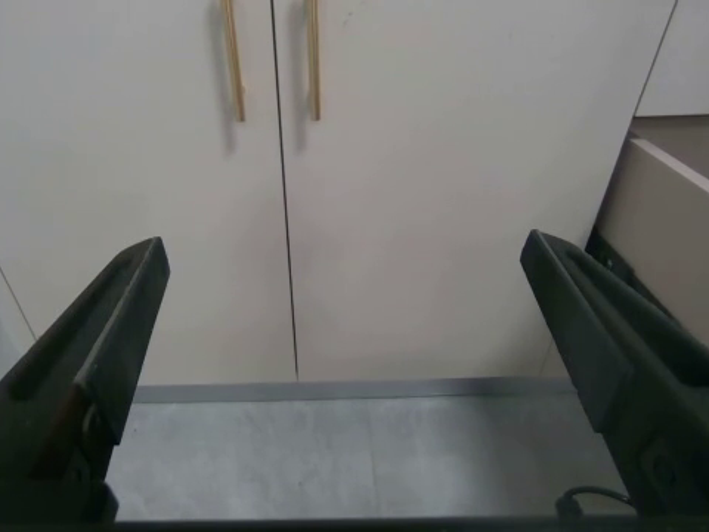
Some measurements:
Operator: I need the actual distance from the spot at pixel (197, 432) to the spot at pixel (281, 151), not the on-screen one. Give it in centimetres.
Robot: 56.8
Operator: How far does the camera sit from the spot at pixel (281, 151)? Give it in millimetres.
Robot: 567
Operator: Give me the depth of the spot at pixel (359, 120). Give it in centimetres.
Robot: 55.3
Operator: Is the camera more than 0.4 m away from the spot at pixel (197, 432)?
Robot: Yes.
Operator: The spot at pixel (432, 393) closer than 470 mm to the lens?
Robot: No.
